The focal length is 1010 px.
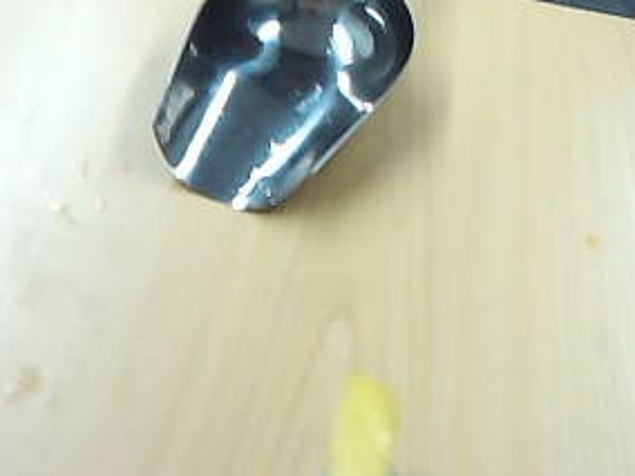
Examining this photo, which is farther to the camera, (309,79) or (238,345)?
(309,79)

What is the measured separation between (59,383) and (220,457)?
0.076 meters

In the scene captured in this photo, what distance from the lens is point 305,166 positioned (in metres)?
0.531

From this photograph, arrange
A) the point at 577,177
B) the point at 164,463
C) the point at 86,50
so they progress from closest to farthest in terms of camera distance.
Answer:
the point at 164,463
the point at 577,177
the point at 86,50

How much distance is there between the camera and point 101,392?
1.481 ft

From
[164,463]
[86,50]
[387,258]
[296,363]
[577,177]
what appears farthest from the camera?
[86,50]

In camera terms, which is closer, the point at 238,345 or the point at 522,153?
the point at 238,345

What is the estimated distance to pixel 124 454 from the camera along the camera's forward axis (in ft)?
1.421

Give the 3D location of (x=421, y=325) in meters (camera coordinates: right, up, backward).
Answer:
(0.050, -0.042, -0.490)

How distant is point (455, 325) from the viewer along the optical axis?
0.492 m

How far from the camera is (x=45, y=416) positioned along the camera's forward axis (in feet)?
1.450

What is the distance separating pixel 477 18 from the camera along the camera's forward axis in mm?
680

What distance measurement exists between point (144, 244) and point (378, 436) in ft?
1.368

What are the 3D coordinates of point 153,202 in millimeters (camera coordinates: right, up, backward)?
(-82, 19, -531)

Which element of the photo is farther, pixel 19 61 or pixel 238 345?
pixel 19 61

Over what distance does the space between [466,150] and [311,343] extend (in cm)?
16.8

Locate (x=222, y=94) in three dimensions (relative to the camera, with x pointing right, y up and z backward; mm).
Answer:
(-52, 79, -567)

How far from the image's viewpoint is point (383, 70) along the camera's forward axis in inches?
22.70

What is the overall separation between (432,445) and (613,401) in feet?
0.299

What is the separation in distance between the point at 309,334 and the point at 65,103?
0.203 meters

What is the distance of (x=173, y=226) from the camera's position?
1.708 ft

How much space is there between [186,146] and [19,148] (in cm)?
8.5

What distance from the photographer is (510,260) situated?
52.5cm
